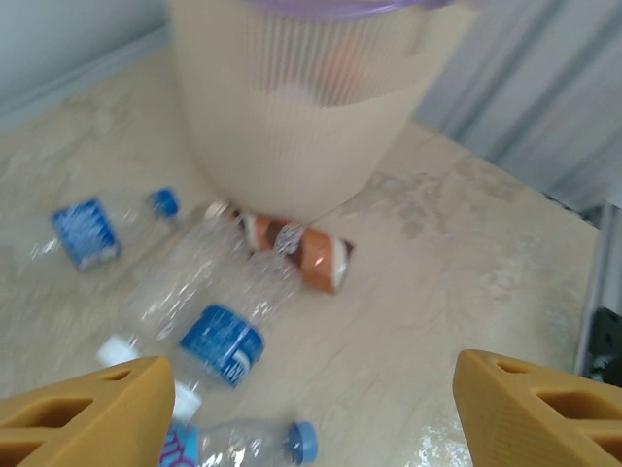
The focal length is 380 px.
Should the gripper move up or down in the image if it needs to get closer to the blue-capped bottle located at column 243, row 443? Format: JSON
Answer: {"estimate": "down"}
gripper left or right of the blue-capped bottle located at column 243, row 443? Format: JSON
Answer: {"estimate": "right"}
To be placed on the brown bottle located at column 301, row 256, does the blue-capped bottle located at column 243, row 443 have to go down or up in the frame? Format: JSON
Answer: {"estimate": "up"}
